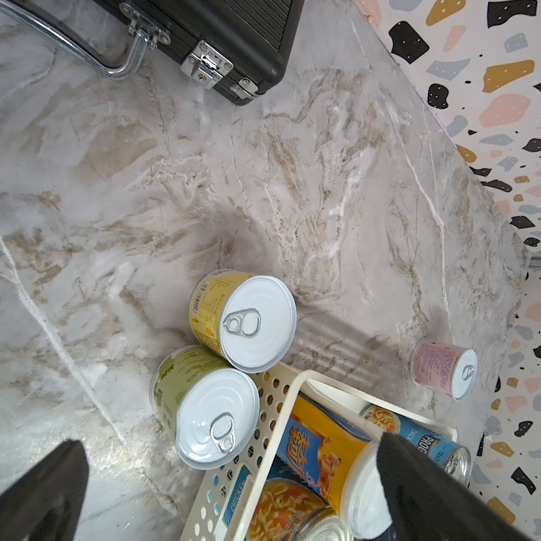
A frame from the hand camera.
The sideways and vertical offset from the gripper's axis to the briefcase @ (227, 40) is 0.3 centimetres left and 13.1 centimetres up.
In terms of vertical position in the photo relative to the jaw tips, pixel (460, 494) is further down.
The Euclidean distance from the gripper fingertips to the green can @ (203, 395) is 13.5 centimetres.
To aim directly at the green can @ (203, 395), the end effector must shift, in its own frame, down.
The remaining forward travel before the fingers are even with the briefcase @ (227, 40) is 18.9 centimetres.
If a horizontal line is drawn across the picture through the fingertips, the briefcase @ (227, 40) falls above it.
